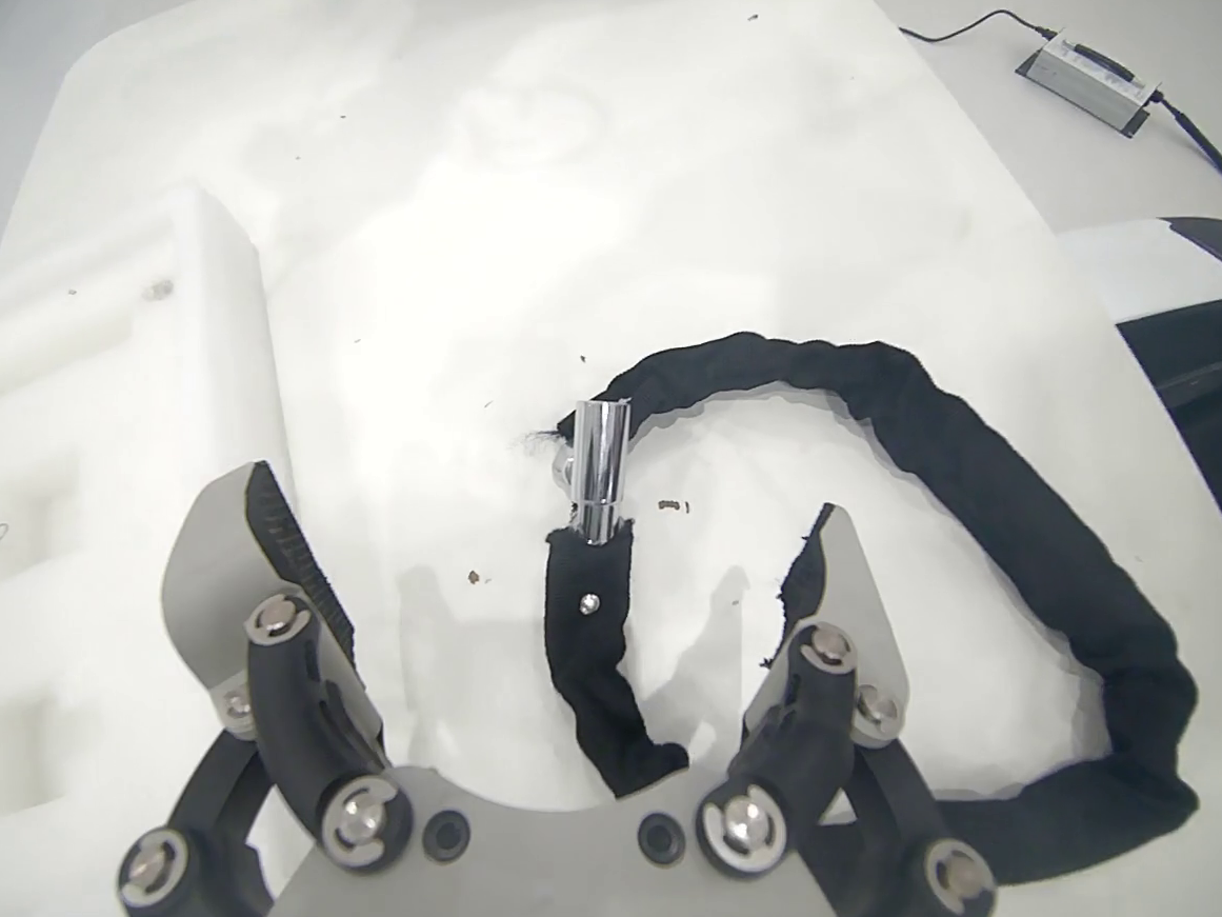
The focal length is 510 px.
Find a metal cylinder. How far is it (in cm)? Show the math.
Pixel: (599, 461)
Opposite edges: (591, 543), (602, 401)
Size in the image = √((602 - 591)² + (543 - 401)²) = 142 px
Real size ≈ 4.8 cm
Depth = focal length × real size / size in the image = 510 × 4.8 / 142 = 17.2 cm
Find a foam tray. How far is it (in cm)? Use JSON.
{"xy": [80, 358], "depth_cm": 22.6}
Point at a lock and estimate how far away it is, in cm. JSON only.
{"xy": [976, 442], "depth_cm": 16.7}
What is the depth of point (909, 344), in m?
0.209
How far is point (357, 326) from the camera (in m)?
0.249
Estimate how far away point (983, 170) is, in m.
0.236
